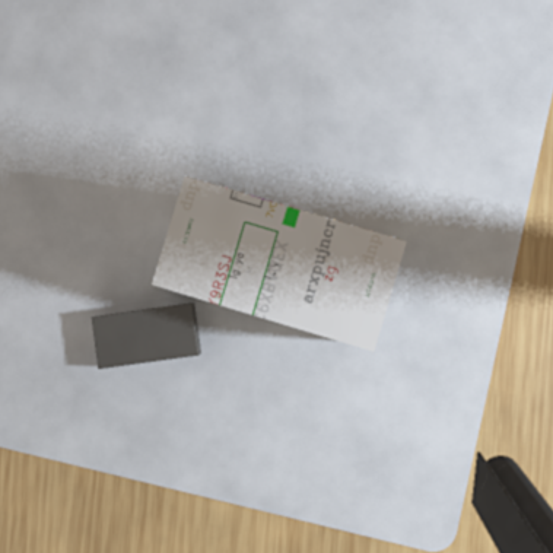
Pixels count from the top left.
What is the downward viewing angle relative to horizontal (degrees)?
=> Approx. 88 degrees.
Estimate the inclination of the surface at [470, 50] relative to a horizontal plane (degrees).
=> Approx. 0 degrees.
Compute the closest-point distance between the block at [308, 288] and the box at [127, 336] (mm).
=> Approx. 6 mm.
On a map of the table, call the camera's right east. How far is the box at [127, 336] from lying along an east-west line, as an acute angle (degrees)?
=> Approx. 8 degrees.
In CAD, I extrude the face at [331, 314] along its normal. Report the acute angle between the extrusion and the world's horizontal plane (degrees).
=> Approx. 90 degrees.
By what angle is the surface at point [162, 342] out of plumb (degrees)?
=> Approx. 90 degrees.
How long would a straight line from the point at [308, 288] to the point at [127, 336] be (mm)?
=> Approx. 145 mm.
